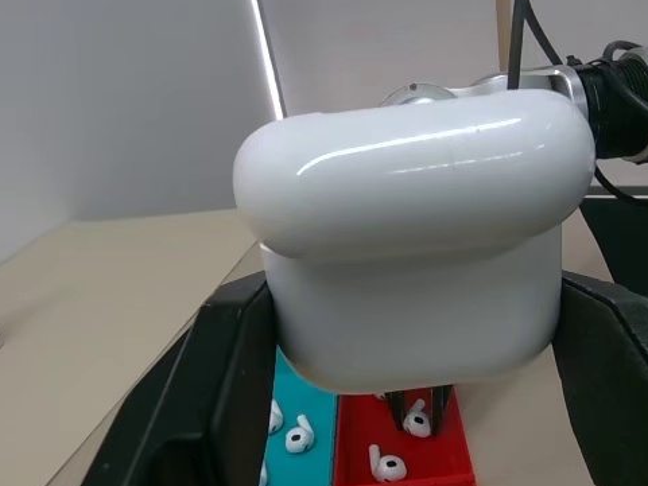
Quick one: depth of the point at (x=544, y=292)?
~8.5 cm
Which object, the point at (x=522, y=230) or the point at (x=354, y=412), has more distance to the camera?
the point at (x=354, y=412)
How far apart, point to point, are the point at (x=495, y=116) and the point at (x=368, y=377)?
~5.0 cm
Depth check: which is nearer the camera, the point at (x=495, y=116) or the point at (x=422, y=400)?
the point at (x=495, y=116)
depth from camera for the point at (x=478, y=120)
~7.2 cm
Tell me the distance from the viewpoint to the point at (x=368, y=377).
~9.4 cm
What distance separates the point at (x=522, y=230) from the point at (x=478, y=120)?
~1.7 cm
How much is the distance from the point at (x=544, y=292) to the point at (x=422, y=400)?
~25.6 cm
